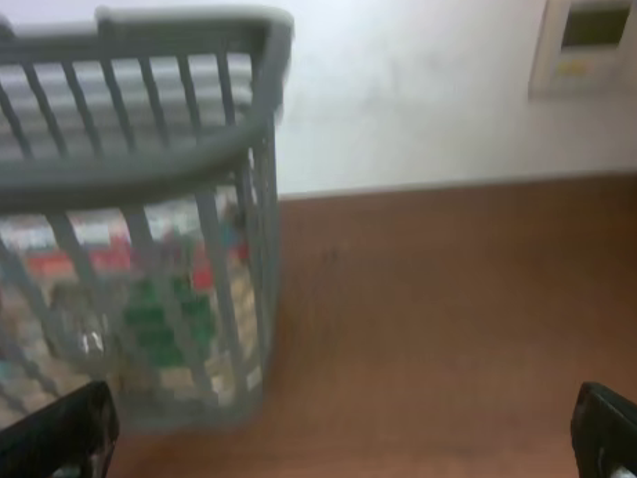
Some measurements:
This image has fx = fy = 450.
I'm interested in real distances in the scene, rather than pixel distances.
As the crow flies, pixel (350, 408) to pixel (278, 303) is 153 millimetres.
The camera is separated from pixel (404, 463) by 353 millimetres.
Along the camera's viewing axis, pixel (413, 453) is 358 millimetres out.
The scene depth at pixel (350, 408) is 396 millimetres.
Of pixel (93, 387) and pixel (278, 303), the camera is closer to pixel (93, 387).
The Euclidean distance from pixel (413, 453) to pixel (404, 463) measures 12 millimetres.
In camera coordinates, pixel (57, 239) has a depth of 224 millimetres.
